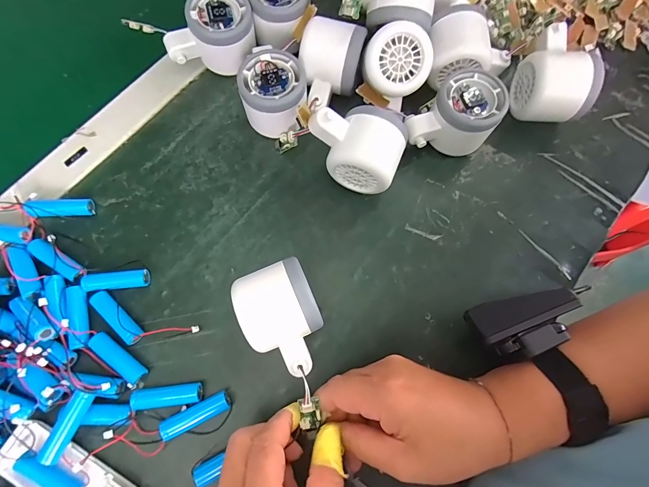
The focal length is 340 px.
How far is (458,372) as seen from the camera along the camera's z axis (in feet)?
0.901

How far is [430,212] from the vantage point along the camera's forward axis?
1.031ft

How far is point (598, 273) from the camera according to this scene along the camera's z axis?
1020mm

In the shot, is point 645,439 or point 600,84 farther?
point 600,84

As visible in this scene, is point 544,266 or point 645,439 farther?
point 544,266

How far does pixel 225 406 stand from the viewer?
256 mm

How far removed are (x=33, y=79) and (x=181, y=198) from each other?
2.107 ft

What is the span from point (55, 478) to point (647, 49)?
666 millimetres

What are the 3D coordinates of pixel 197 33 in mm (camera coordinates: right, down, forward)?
(-114, -189, 304)

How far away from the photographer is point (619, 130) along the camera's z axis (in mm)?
337

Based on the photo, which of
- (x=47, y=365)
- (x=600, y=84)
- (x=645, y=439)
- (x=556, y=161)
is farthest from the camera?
(x=556, y=161)

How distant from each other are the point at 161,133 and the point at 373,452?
12.88 inches

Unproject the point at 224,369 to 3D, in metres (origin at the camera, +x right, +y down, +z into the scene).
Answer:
(-0.082, 0.104, 0.277)

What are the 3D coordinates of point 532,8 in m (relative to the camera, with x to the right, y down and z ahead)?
(0.221, -0.249, 0.358)

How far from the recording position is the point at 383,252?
0.304 meters

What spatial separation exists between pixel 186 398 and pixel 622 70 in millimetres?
528

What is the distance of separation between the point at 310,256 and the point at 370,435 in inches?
5.72

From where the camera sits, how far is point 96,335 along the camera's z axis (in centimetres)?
26.9

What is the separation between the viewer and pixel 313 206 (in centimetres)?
31.2

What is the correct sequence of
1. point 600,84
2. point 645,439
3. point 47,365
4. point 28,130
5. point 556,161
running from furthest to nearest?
point 28,130, point 556,161, point 600,84, point 47,365, point 645,439

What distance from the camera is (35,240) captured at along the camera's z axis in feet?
0.950

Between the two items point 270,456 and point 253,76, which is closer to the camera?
point 270,456

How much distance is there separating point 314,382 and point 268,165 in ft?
0.655
